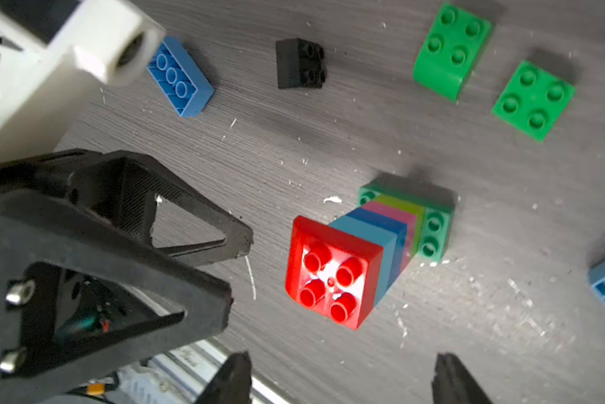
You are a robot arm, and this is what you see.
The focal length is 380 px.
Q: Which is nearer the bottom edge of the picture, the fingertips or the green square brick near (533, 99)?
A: the fingertips
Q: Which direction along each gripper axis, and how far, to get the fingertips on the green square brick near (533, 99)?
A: 101mm to the right, 21mm up, 140mm forward
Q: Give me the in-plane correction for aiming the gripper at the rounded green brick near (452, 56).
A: 59mm to the right, 37mm up
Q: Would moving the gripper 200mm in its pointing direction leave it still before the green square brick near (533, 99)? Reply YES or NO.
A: NO
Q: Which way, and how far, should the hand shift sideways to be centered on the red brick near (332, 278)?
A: 9mm to the left
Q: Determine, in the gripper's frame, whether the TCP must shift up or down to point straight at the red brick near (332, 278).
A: down
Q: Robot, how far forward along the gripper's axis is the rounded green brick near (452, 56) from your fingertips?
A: about 164mm
